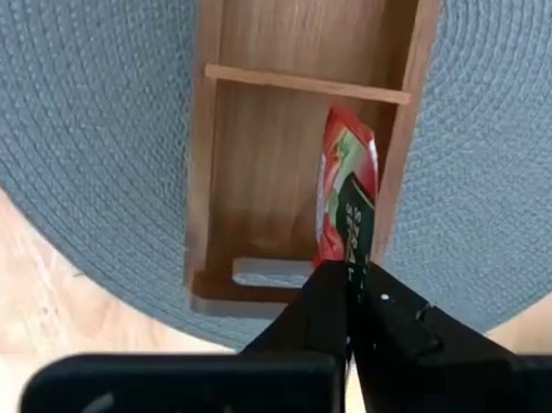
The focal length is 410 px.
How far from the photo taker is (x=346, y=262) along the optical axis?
0.099 metres

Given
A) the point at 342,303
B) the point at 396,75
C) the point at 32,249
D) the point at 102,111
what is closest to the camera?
the point at 342,303

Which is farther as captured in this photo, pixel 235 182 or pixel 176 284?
pixel 176 284

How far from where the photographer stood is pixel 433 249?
22.0 centimetres

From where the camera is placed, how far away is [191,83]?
177 millimetres

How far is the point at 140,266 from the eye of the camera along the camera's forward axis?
0.683ft

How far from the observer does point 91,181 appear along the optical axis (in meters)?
0.190

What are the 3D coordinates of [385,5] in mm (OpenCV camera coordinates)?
(43, -79, 158)

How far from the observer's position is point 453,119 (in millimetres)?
193

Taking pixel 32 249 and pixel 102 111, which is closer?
pixel 102 111

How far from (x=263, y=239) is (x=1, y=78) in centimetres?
12.4

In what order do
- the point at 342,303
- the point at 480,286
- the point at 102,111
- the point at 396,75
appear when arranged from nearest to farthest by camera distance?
the point at 342,303
the point at 396,75
the point at 102,111
the point at 480,286

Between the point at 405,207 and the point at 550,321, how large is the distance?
137mm

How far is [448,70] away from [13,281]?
22.9 cm

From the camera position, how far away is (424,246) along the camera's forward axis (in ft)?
0.718

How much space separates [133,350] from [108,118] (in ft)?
0.410

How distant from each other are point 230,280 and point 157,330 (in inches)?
3.27

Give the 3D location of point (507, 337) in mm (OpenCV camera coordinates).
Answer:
(147, 83, 250)

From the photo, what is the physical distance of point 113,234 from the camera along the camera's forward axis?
200 millimetres

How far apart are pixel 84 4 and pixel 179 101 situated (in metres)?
0.049

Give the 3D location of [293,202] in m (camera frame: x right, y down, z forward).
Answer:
(0.008, -0.002, 0.183)

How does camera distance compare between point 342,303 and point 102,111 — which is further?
point 102,111

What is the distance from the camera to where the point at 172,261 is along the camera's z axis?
0.209 meters
